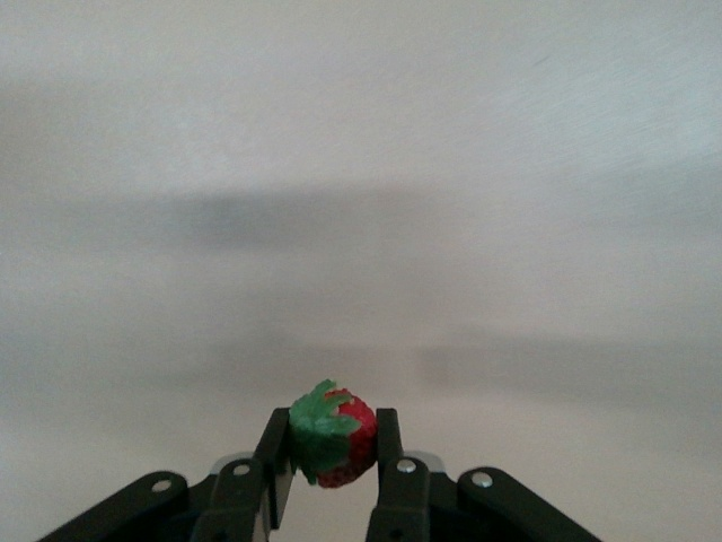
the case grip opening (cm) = No case in view
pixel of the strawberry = column 329, row 436
